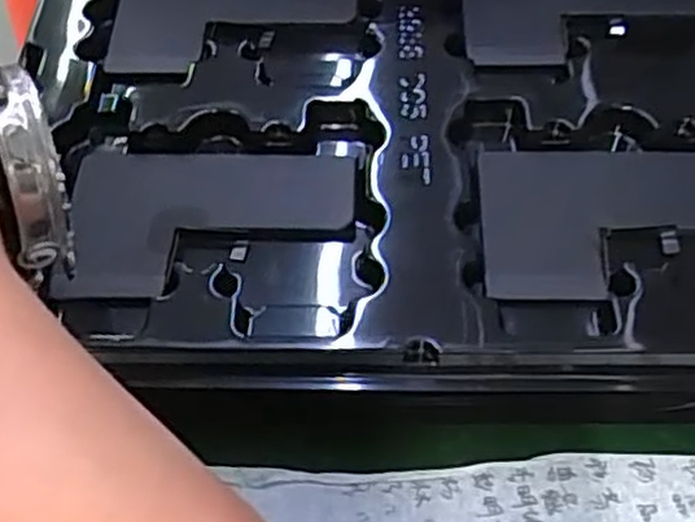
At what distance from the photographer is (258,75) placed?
305mm

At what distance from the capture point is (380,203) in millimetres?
268

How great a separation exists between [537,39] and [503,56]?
15mm

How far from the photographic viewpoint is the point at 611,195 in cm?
27.7

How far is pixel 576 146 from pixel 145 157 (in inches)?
5.89

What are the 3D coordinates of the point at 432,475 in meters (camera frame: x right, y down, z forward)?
(0.026, 0.066, 0.259)

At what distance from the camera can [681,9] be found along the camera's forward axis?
0.326m

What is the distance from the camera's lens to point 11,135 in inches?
6.42

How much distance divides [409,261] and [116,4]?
6.85 inches

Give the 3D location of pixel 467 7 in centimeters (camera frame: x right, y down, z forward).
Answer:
(4.7, -10.0, 32.8)

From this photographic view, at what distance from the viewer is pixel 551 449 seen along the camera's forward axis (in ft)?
0.863

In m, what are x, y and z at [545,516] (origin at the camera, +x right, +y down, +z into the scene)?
(0.059, 0.077, 0.253)

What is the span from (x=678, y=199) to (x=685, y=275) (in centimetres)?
3.1

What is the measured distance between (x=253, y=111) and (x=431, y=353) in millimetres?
109

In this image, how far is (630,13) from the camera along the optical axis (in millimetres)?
325

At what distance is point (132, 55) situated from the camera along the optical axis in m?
0.320

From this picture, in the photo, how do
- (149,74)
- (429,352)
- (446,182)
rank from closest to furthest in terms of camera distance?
(429,352), (446,182), (149,74)

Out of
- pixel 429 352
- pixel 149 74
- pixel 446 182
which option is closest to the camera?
pixel 429 352

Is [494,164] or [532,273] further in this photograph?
[494,164]

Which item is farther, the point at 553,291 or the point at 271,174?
the point at 271,174

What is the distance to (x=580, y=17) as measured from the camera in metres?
0.320

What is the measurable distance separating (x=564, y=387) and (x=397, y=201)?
77 mm
